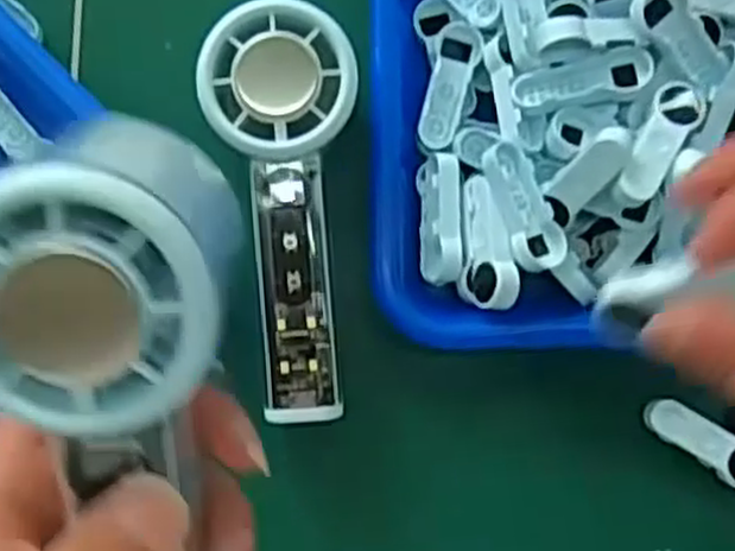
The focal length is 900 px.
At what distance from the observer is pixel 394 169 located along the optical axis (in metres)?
0.354

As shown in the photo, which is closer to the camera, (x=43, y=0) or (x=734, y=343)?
(x=734, y=343)

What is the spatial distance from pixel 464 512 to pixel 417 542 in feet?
0.081

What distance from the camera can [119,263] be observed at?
0.171 m

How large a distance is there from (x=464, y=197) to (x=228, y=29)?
11.2cm

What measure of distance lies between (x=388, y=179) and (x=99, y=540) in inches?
7.81

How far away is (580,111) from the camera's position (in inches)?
13.69

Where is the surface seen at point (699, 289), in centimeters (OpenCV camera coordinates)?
(8.7, 0.3, 24.4)

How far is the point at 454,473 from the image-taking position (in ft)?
1.334

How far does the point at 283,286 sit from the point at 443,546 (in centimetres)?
14.6

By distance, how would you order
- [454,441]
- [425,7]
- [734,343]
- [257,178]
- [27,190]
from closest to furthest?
[27,190], [734,343], [257,178], [425,7], [454,441]

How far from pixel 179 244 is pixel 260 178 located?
16.5 centimetres

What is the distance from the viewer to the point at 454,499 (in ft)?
1.327

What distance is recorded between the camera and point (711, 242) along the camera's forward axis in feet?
0.792

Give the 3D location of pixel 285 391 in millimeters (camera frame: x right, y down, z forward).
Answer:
(-31, 43, 337)

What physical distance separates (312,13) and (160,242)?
174 millimetres

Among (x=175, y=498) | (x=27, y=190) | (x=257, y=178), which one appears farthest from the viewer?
(x=257, y=178)

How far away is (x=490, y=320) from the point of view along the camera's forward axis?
0.346 m

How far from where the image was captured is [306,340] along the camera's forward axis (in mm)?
338

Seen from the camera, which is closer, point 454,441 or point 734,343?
point 734,343

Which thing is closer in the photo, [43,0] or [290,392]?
[290,392]

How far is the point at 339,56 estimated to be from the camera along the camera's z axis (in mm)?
323

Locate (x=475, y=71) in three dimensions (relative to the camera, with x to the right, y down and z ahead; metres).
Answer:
(0.043, -0.082, 0.365)
